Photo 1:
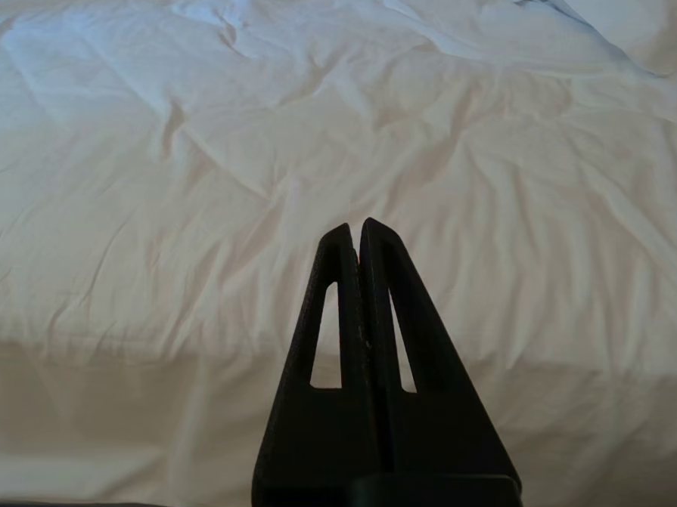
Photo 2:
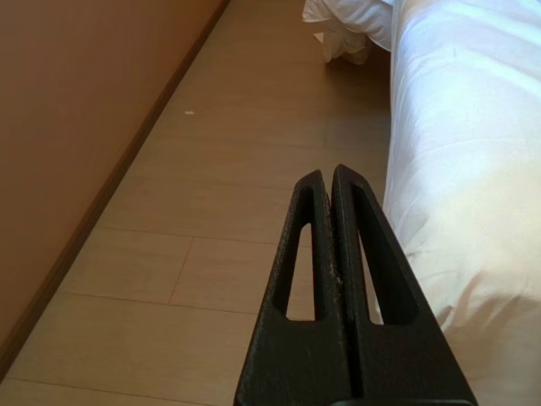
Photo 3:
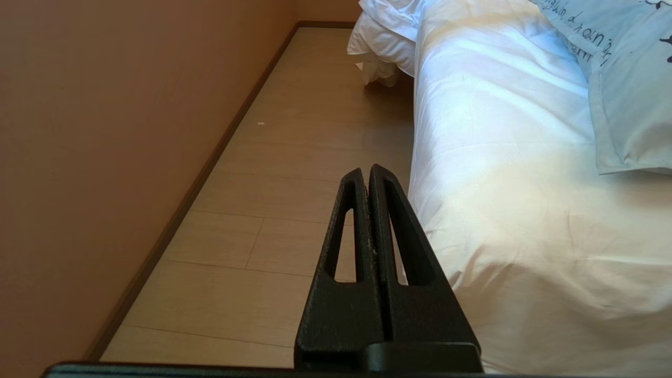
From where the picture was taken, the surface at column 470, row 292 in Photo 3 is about 38 cm away.
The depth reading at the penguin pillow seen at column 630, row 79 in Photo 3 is 37 cm.
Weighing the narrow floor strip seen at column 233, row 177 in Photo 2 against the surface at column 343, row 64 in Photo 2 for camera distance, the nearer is the narrow floor strip seen at column 233, row 177 in Photo 2.
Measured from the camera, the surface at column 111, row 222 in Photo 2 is 119 cm away.
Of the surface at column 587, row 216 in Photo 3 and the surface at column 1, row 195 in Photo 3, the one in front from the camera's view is the surface at column 587, row 216 in Photo 3.
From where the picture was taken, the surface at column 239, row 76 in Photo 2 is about 171 cm away.
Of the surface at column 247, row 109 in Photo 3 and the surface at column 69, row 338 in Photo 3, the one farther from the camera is the surface at column 247, row 109 in Photo 3.
